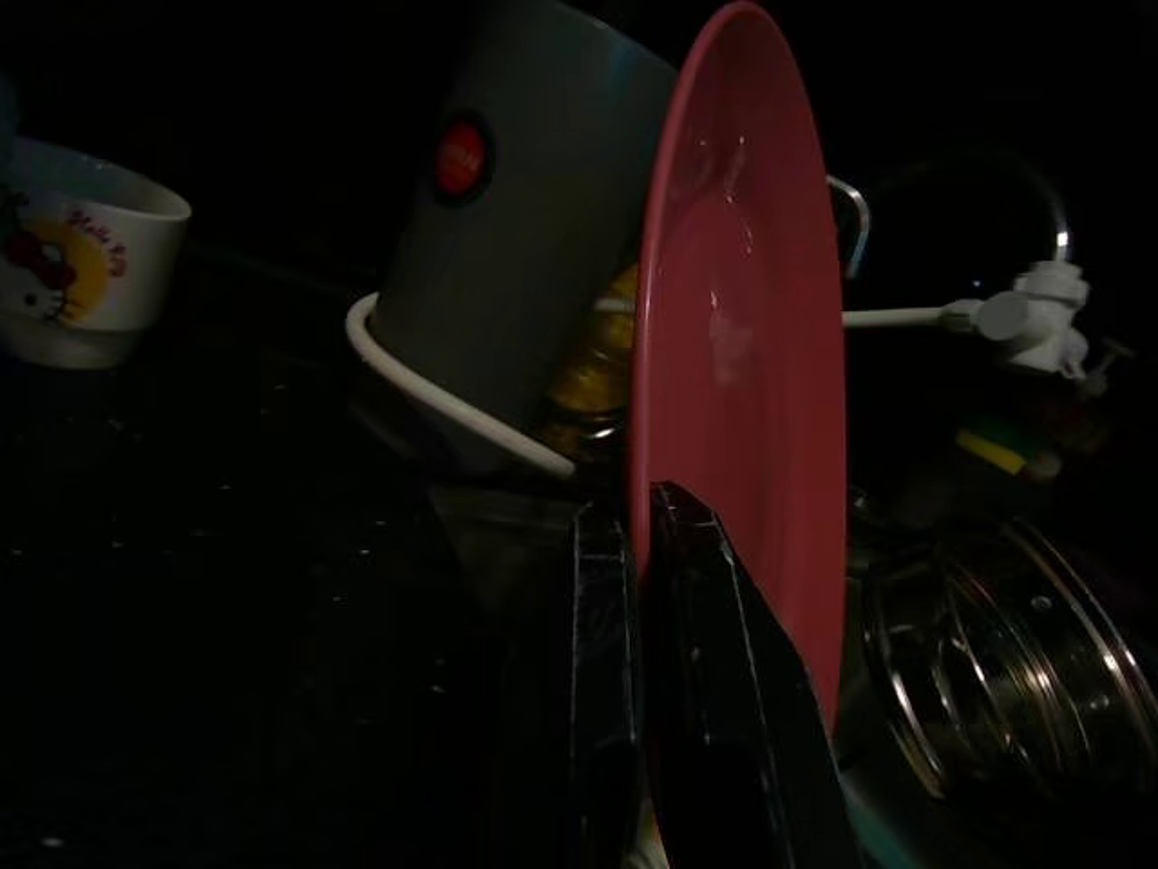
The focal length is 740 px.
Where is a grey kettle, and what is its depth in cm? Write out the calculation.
Position in the image: (516, 216)
Opposite edges: (425, 175), (627, 245)
Size in the image = √((627 - 425)² + (245 - 175)²) = 214 px
Real size ≈ 11.1 cm
Depth = focal length × real size / size in the image = 740 × 11.1 / 214 = 38.4 cm
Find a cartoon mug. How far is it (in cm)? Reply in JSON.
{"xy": [84, 252], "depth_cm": 30.6}
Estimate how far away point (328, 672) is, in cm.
25.0
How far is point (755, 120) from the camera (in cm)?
18.9
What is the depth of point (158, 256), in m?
0.333
